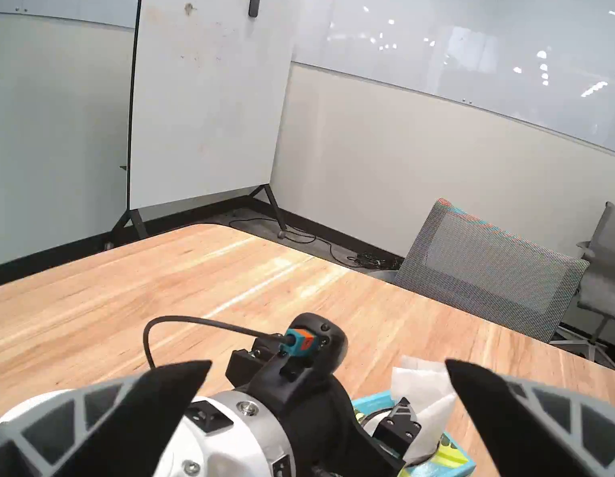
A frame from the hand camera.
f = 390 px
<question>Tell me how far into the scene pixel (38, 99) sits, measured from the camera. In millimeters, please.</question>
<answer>Maybe 1679mm.</answer>
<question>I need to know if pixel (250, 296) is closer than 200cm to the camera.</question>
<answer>Yes.</answer>
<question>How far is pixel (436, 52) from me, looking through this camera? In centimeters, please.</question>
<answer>The depth is 228.6cm.</answer>
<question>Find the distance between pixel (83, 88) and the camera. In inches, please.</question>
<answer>Roughly 72.5in from the viewpoint.</answer>
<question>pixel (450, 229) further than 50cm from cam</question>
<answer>Yes.</answer>
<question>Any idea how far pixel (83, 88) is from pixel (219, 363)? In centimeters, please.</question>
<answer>Looks like 183.9cm.</answer>
